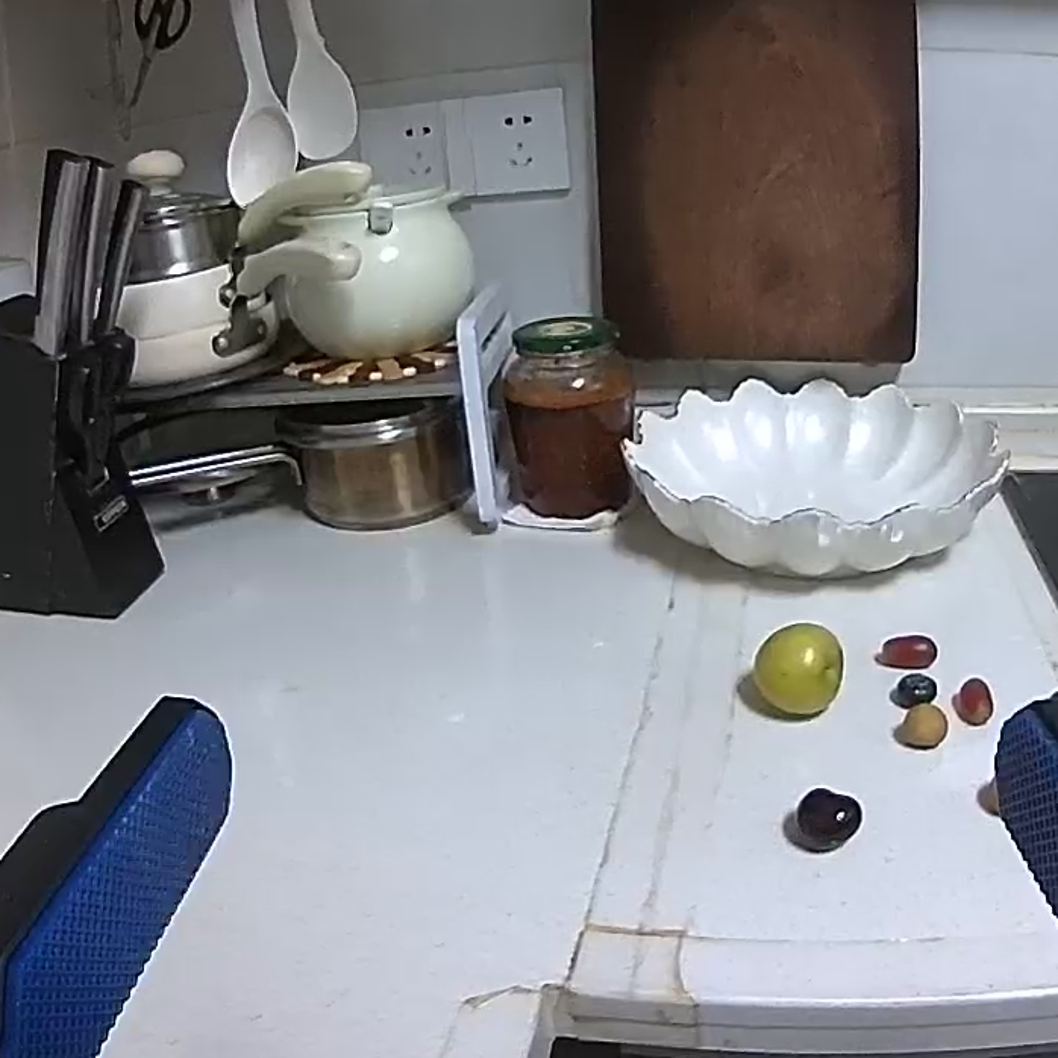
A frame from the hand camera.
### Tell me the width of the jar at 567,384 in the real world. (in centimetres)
9.4 centimetres

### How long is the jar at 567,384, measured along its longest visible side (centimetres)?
Roughly 15.4 centimetres at its longest.

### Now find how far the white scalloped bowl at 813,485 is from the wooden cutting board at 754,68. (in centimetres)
It's about 34.3 centimetres.

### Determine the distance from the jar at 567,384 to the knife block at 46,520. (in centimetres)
About 39.7 centimetres.

